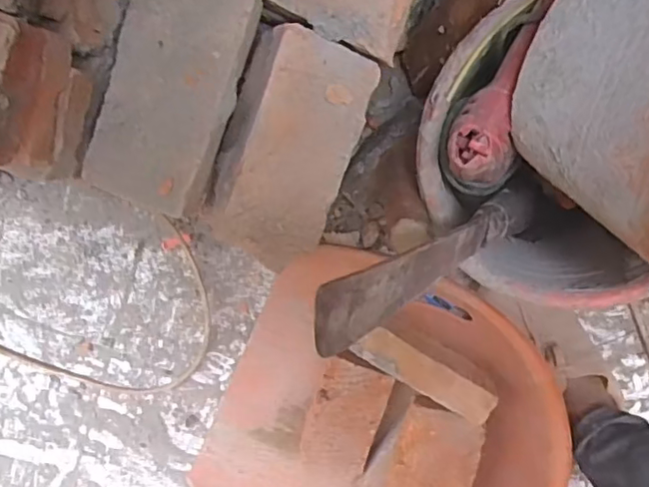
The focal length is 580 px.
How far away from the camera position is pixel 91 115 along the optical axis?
46.2cm

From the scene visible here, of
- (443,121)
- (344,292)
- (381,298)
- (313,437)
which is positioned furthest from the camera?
(313,437)

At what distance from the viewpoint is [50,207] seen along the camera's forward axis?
76.6 centimetres

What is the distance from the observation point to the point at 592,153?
38.4 cm

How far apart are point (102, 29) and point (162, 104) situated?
7.2cm

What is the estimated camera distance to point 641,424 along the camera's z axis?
64.9 centimetres

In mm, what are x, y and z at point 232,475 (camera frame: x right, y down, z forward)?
(-126, 316, 795)

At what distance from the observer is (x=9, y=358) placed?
823 millimetres

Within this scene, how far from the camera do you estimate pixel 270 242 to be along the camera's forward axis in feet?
1.65

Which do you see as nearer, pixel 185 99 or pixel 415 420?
pixel 185 99

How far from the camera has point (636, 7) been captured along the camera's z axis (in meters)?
0.36

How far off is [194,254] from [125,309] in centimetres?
13.0

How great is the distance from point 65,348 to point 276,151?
50.0 cm

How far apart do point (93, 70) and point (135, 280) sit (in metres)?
0.38

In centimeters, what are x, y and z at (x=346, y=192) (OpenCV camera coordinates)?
(2.6, -5.9, 67.1)

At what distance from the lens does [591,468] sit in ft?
2.10

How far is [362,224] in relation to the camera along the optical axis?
0.71m

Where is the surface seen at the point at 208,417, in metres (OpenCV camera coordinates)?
(-0.159, 0.239, 0.800)

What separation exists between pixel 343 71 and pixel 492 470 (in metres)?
0.53

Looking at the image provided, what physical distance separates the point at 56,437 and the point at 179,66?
624mm

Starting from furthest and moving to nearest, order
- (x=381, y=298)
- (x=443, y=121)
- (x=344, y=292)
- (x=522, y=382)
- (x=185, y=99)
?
(x=522, y=382) → (x=443, y=121) → (x=185, y=99) → (x=381, y=298) → (x=344, y=292)

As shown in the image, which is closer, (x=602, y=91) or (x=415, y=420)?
(x=602, y=91)

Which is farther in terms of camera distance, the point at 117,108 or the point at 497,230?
the point at 497,230
